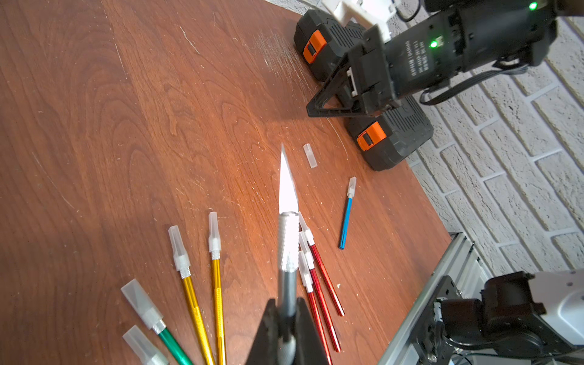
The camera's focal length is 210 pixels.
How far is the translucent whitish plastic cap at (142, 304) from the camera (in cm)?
17.1
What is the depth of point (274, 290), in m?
0.242
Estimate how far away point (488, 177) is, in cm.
52.4
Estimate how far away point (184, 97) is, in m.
0.281
